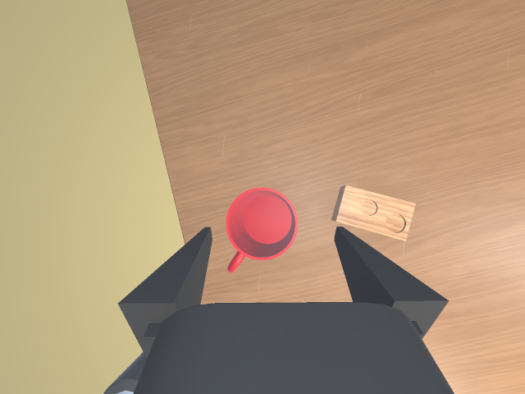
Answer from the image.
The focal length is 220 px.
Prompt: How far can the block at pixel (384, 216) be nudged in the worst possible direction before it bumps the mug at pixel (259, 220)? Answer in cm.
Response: 5.3 centimetres

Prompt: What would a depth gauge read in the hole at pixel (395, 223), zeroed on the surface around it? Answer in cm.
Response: 0.4 centimetres

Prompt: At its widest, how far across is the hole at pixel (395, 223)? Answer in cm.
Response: 2.5 centimetres

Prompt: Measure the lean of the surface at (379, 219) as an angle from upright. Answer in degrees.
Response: 90 degrees

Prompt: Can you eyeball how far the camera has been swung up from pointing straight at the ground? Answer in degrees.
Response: 6 degrees

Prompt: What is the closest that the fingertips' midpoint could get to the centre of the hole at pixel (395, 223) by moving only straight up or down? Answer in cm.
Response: 15.0 centimetres

